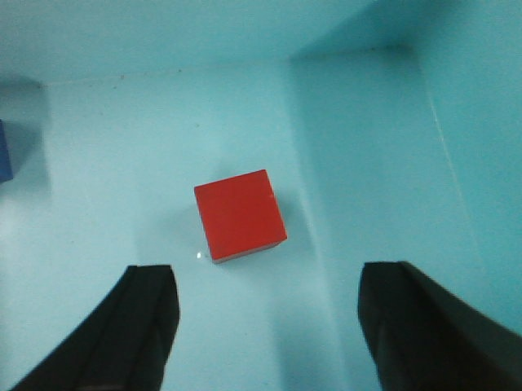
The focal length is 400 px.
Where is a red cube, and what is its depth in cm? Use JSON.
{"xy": [243, 224], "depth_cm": 18.8}
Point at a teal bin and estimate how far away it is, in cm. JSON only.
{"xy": [378, 109], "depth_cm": 25.5}
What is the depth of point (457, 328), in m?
0.076
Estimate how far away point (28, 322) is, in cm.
20.1
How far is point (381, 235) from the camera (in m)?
0.234
